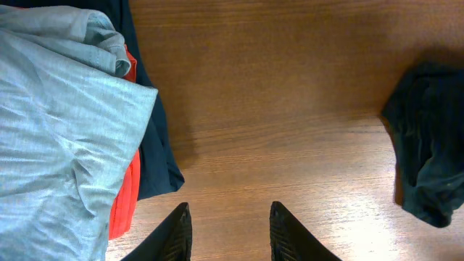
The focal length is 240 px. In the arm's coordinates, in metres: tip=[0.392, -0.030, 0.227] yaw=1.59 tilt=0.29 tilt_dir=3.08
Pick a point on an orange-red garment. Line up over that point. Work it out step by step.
Orange-red garment: pixel (123, 209)
Where the gripper would land: (227, 127)
Offset right in the image ≈ -0.122 m
Offset up in the image ≈ -0.089 m
Image right, in the arm's axes = (cos(yaw), sin(yaw)) = (cos(1.59), sin(1.59)) = (-0.019, 1.000)
Image up, in the arm's axes = (-sin(yaw), cos(yaw)) = (-1.000, -0.019)
Move = offset right * image right + offset up * image up = -0.122 * (-0.019, 1.000) + (-0.089) * (-1.000, -0.019) = (0.091, -0.120) m
Target = tip + move = (0.392, -0.030) + (0.091, -0.120) = (0.483, -0.150) m
Distance to move = sqrt(0.091^2 + (-0.120)^2) = 0.151 m
Lined up already (within 0.02 m)? 0.151 >= 0.02, so no
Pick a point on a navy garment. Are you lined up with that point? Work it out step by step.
Navy garment: pixel (162, 178)
Where the gripper would land: (227, 127)
Offset right in the image ≈ -0.082 m
Offset up in the image ≈ -0.059 m
Image right, in the arm's axes = (cos(yaw), sin(yaw)) = (cos(1.59), sin(1.59)) = (-0.019, 1.000)
Image up, in the arm's axes = (-sin(yaw), cos(yaw)) = (-1.000, -0.019)
Move = offset right * image right + offset up * image up = -0.082 * (-0.019, 1.000) + (-0.059) * (-1.000, -0.019) = (0.061, -0.081) m
Target = tip + move = (0.392, -0.030) + (0.061, -0.081) = (0.453, -0.111) m
Distance to move = sqrt(0.061^2 + (-0.081)^2) = 0.101 m
Lined up (within 0.02 m)? 0.101 >= 0.02, so no
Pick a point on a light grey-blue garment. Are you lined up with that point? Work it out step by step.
Light grey-blue garment: pixel (76, 112)
Where the gripper would land: (227, 127)
Offset right in the image ≈ -0.129 m
Offset up in the image ≈ 0.030 m
Image right, in the arm's axes = (cos(yaw), sin(yaw)) = (cos(1.59), sin(1.59)) = (-0.019, 1.000)
Image up, in the arm's axes = (-sin(yaw), cos(yaw)) = (-1.000, -0.019)
Move = offset right * image right + offset up * image up = -0.129 * (-0.019, 1.000) + 0.030 * (-1.000, -0.019) = (-0.028, -0.130) m
Target = tip + move = (0.392, -0.030) + (-0.028, -0.130) = (0.364, -0.160) m
Distance to move = sqrt((-0.028)^2 + (-0.130)^2) = 0.133 m
Lined up (within 0.02 m)? 0.133 >= 0.02, so no
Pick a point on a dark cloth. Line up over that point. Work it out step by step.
Dark cloth: pixel (423, 112)
Where the gripper would land: (227, 127)
Offset right in the image ≈ 0.271 m
Offset up in the image ≈ 0.024 m
Image right, in the arm's axes = (cos(yaw), sin(yaw)) = (cos(1.59), sin(1.59)) = (-0.019, 1.000)
Image up, in the arm's axes = (-sin(yaw), cos(yaw)) = (-1.000, -0.019)
Move = offset right * image right + offset up * image up = 0.271 * (-0.019, 1.000) + 0.024 * (-1.000, -0.019) = (-0.029, 0.271) m
Target = tip + move = (0.392, -0.030) + (-0.029, 0.271) = (0.363, 0.241) m
Distance to move = sqrt((-0.029)^2 + 0.271^2) = 0.273 m
Lined up already (within 0.02 m)? 0.273 >= 0.02, so no
